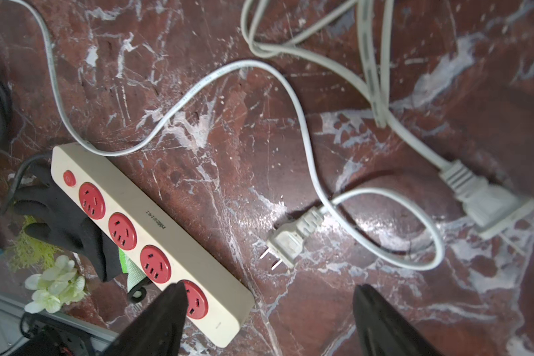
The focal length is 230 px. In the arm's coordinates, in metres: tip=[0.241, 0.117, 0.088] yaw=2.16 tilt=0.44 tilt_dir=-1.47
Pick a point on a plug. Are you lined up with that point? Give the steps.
Plug: pixel (285, 242)
Spot straight below the gripper: (309, 212)
Error right in the image ~ -0.016 m
Error up in the image ~ -0.022 m
Image right, in the arm's axes = (cos(yaw), sin(yaw)) = (cos(2.16), sin(2.16)) = (-0.556, 0.831)
Image up, in the arm's axes = (-sin(yaw), cos(yaw)) = (-0.831, -0.556)
Move = error right * image right + error up * image up = -0.016 * (-0.556, 0.831) + (-0.022) * (-0.831, -0.556) = (0.027, -0.001) m
Target = tip + move = (0.241, 0.117) + (0.027, -0.001) = (0.268, 0.116) m
Length of the move = sqrt(0.027**2 + (-0.001)**2) = 0.027 m
Lined up (within 0.02 m)? 0.027 >= 0.02, so no
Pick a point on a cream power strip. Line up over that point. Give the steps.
Cream power strip: pixel (151, 238)
Spot straight below the gripper: (309, 212)
Error right in the image ~ -0.137 m
Error up in the image ~ -0.039 m
Image right, in the arm's axes = (cos(yaw), sin(yaw)) = (cos(2.16), sin(2.16)) = (-0.556, 0.831)
Image up, in the arm's axes = (-sin(yaw), cos(yaw)) = (-0.831, -0.556)
Move = error right * image right + error up * image up = -0.137 * (-0.556, 0.831) + (-0.039) * (-0.831, -0.556) = (0.109, -0.092) m
Target = tip + move = (0.241, 0.117) + (0.109, -0.092) = (0.350, 0.025) m
Length of the move = sqrt(0.109**2 + (-0.092)**2) = 0.143 m
Lined up already (within 0.02 m)? 0.143 >= 0.02, so no
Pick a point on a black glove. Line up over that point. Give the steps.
Black glove: pixel (69, 230)
Spot straight below the gripper: (309, 212)
Error right in the image ~ -0.307 m
Error up in the image ~ -0.079 m
Image right, in the arm's axes = (cos(yaw), sin(yaw)) = (cos(2.16), sin(2.16)) = (-0.556, 0.831)
Image up, in the arm's axes = (-sin(yaw), cos(yaw)) = (-0.831, -0.556)
Move = error right * image right + error up * image up = -0.307 * (-0.556, 0.831) + (-0.079) * (-0.831, -0.556) = (0.236, -0.211) m
Target = tip + move = (0.241, 0.117) + (0.236, -0.211) = (0.477, -0.094) m
Length of the move = sqrt(0.236**2 + (-0.211)**2) = 0.317 m
Lined up already (within 0.02 m)? 0.317 >= 0.02, so no
